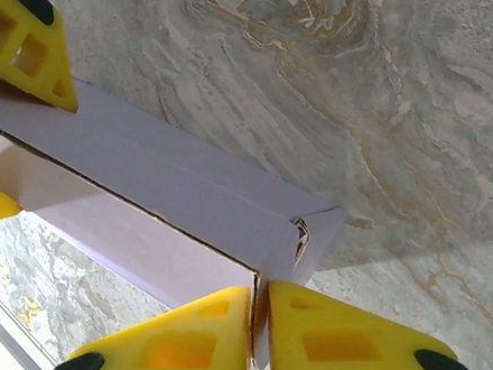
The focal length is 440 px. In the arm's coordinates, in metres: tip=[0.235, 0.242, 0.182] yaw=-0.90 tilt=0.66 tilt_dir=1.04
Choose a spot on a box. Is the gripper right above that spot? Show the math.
Box: at (189, 222)
Going straight down, the gripper lands at: (337, 244)
Offset right in the picture ≈ -0.021 m
Offset up in the picture ≈ 0.018 m
Picture right, in the arm's axes = (cos(yaw), sin(yaw)) = (cos(-0.90), sin(-0.90)) = (0.622, -0.783)
Picture up, in the arm's axes = (-sin(yaw), cos(yaw)) = (0.783, 0.622)
Move = offset right × picture right + offset up × picture up = -0.021 × (0.622, -0.783) + 0.018 × (0.783, 0.622) = (0.001, 0.028) m
New position = tip + move = (0.235, 0.242) + (0.001, 0.028) = (0.236, 0.270) m
Length of the move = √(0.001² + 0.028²) = 0.028 m
Lined up (within 0.02 m)? 0.028 ≥ 0.02, so no
